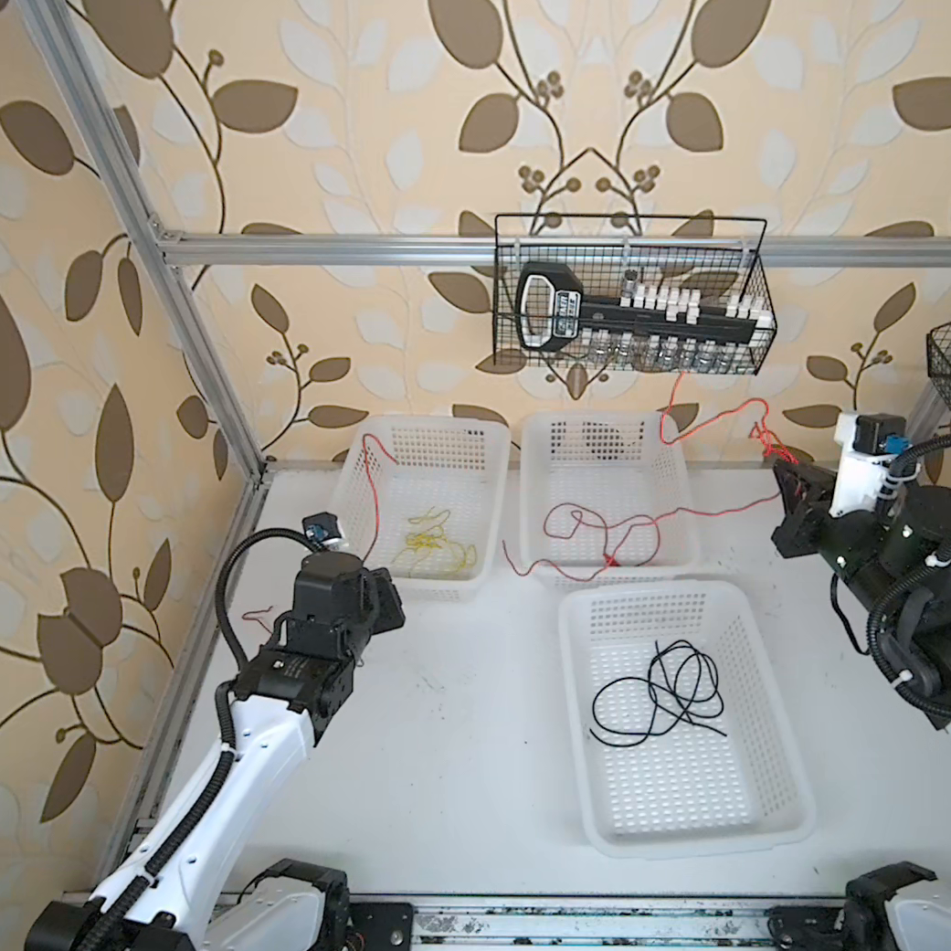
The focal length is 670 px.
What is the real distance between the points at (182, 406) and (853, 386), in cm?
108.4
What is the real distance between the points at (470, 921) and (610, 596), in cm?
43.1
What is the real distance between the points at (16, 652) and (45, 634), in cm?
3.2
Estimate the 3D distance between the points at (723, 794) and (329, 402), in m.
0.859
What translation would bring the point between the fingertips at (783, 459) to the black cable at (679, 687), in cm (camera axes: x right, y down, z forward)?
-5.3, 28.8, 24.5
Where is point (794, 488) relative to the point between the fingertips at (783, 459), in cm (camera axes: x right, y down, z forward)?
0.5, 3.1, -1.5
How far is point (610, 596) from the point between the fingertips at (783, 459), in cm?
32.9
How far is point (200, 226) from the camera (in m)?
0.928
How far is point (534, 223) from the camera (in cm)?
91.7
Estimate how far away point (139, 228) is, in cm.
89.7
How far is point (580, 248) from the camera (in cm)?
91.5
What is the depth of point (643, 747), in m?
0.896
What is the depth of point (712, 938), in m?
0.760
